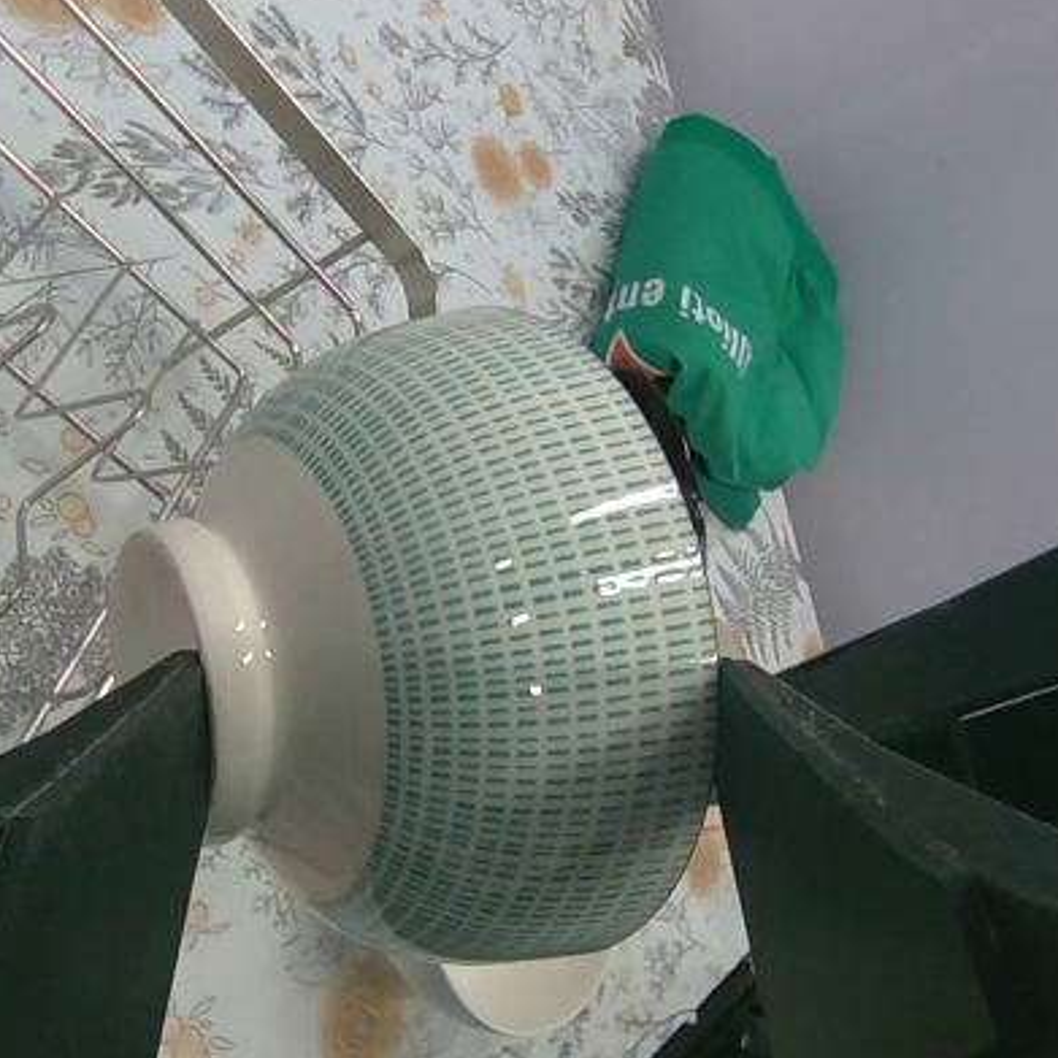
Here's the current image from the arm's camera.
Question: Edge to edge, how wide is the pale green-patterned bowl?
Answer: 2.9 inches

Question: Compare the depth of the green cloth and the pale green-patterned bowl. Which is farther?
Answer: the green cloth

